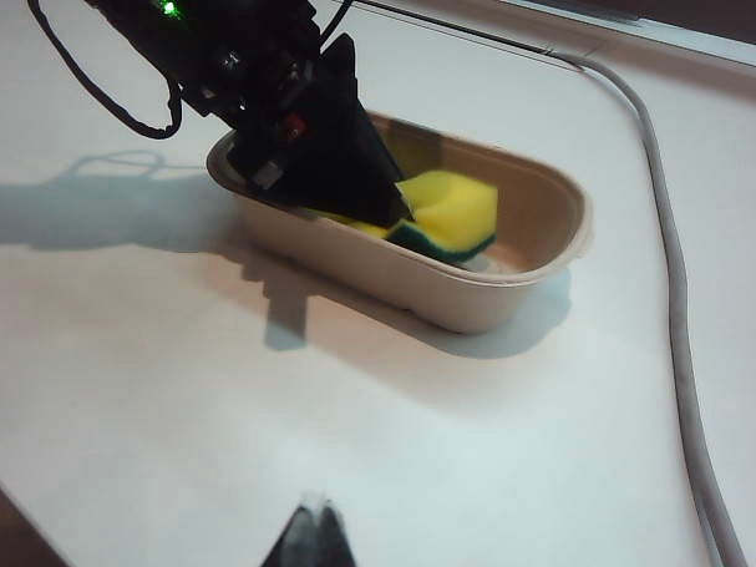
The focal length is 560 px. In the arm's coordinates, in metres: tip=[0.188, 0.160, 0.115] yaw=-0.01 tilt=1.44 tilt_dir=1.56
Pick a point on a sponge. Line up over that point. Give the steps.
Sponge: pixel (452, 206)
Spot straight below the gripper: below the image
Offset right in the image ≈ 0.049 m
Offset up in the image ≈ 0.199 m
Image right, in the arm's axes = (cos(yaw), sin(yaw)) = (cos(-0.01), sin(-0.01)) = (1.000, -0.010)
Image up, in the arm's axes = (-sin(yaw), cos(yaw)) = (0.010, 1.000)
Move = offset right × image right + offset up × image up = 0.049 × (1.000, -0.010) + 0.199 × (0.010, 1.000) = (0.051, 0.199) m
Goal = tip + move = (0.188, 0.160) + (0.051, 0.199) = (0.239, 0.359) m
Length of the move = √(0.051² + 0.199²) = 0.205 m
Lined up already (within 0.02 m)? 0.205 ≥ 0.02, so no
